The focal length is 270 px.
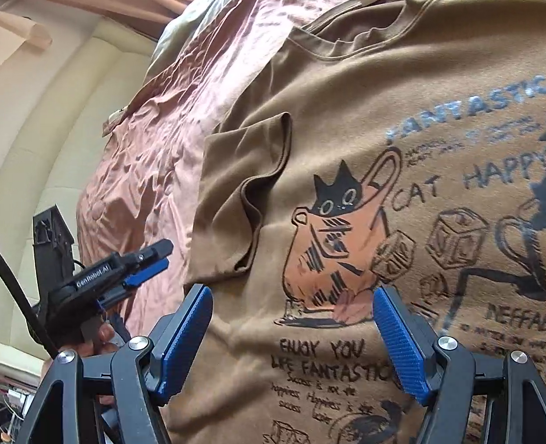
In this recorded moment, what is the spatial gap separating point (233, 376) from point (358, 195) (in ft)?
0.51

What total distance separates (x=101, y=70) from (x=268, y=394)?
5.225 ft

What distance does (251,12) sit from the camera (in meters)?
0.45

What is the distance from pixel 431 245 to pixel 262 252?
0.13 m

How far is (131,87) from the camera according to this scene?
3.819 feet

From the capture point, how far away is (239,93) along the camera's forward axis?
0.33 m

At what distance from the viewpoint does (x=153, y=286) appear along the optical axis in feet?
1.30

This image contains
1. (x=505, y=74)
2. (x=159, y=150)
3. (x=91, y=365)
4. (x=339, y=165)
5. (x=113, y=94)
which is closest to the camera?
(x=91, y=365)

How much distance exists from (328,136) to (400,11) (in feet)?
0.40

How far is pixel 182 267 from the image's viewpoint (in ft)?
1.10

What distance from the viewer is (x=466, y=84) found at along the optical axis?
0.373 feet

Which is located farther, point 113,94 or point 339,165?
point 113,94

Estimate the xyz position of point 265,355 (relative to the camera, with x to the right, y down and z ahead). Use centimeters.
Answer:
(-0.6, 8.8, 16.7)

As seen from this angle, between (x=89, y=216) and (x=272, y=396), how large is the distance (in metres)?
0.68

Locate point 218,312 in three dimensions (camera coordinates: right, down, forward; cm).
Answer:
(-4.8, 7.8, 22.7)

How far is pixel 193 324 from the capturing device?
95 mm

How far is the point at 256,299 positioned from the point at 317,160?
0.359 feet

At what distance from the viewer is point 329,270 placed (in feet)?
0.51

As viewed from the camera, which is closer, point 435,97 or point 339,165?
point 435,97

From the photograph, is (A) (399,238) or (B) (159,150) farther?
(B) (159,150)

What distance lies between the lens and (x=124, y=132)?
721mm

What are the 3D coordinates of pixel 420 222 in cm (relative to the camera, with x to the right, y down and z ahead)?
(7.0, 0.1, 11.9)

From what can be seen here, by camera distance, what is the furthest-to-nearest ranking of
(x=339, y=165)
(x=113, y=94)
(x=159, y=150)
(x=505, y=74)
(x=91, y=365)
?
(x=113, y=94) > (x=159, y=150) > (x=339, y=165) > (x=505, y=74) > (x=91, y=365)
